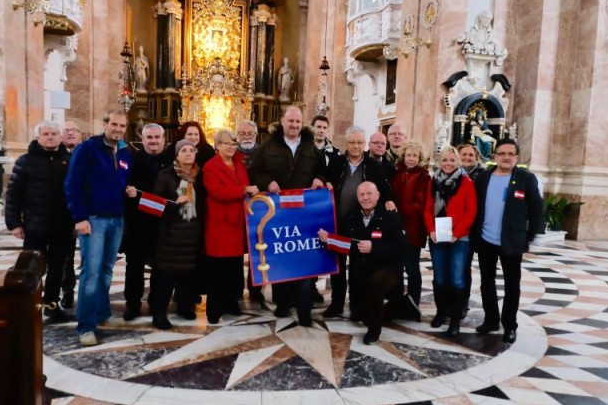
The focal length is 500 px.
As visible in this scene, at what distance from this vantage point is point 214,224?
4.45 metres

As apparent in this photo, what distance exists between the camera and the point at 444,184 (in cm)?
456

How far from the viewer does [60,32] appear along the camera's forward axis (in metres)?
13.5

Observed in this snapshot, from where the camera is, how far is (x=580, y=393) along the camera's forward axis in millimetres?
3495

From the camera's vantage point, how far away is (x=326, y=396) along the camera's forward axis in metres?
3.27

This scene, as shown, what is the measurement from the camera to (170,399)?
10.4 ft

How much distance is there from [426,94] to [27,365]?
11.1m

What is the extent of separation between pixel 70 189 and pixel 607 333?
5.06 m

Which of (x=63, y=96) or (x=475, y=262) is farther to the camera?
(x=63, y=96)

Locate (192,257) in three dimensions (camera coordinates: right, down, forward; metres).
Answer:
(-0.98, 0.48, 4.42)

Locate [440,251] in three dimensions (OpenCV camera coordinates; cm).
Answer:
(127, 45, 467)

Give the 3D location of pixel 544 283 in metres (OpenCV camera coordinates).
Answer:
(3.31, 1.11, 6.93)

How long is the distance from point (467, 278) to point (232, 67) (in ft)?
77.5

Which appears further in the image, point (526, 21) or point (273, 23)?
point (273, 23)

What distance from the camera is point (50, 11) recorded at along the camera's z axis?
1158cm

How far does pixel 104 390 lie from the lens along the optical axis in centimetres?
325

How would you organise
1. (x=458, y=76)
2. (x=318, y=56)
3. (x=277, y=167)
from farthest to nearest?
(x=318, y=56), (x=458, y=76), (x=277, y=167)

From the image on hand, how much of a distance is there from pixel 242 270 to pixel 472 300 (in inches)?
108

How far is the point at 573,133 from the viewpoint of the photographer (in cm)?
1164

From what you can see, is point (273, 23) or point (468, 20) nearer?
point (468, 20)

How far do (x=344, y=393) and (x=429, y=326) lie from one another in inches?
69.5

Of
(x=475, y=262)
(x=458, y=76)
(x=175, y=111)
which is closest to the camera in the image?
(x=475, y=262)

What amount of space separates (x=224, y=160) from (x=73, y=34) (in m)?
11.7
